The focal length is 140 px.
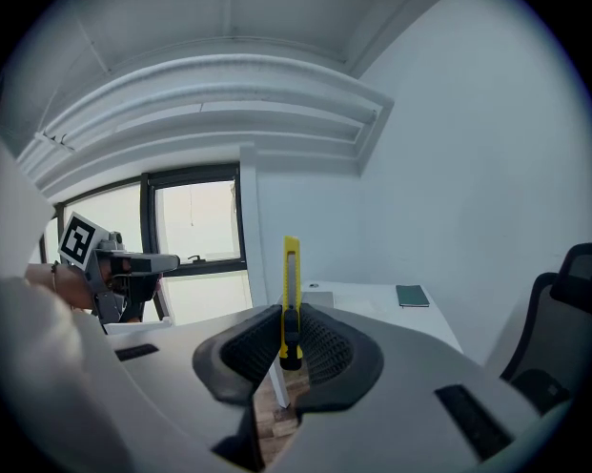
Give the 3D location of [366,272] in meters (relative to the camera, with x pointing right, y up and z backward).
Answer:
(0.665, -0.339, -1.265)

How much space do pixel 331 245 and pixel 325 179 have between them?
1.763 ft

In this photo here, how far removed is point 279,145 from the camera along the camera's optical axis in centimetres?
99.3

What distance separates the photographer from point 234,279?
47.46 inches

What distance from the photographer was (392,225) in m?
0.946

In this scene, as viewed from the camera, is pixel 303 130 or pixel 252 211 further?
pixel 303 130

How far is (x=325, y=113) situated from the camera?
88.3 centimetres

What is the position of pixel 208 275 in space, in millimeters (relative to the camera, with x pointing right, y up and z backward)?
(-771, -344, -1134)

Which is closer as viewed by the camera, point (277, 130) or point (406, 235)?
point (406, 235)

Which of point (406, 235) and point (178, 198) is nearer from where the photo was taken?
point (406, 235)

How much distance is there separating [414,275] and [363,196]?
76.1cm

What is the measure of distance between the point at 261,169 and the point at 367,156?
0.890 metres

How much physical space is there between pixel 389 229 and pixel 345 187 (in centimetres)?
49.9

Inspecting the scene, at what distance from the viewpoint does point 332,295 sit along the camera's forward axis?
657 millimetres

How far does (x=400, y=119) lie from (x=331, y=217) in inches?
34.98

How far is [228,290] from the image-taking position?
1192mm

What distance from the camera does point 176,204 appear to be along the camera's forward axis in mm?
1021

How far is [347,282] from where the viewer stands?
1.202 m

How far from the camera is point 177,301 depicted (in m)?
1.056

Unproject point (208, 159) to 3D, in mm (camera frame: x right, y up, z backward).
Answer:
(-702, 613, -962)

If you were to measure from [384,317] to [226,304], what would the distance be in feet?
4.121
